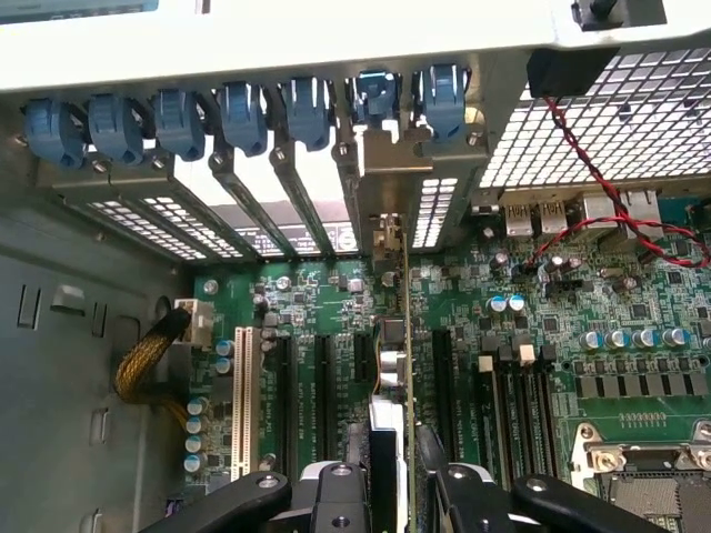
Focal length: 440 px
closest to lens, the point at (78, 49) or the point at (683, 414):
The point at (78, 49)
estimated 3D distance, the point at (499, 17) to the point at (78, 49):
100 mm
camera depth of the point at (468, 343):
228 mm
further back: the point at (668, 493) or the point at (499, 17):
The point at (668, 493)
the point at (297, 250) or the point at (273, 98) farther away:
The point at (297, 250)
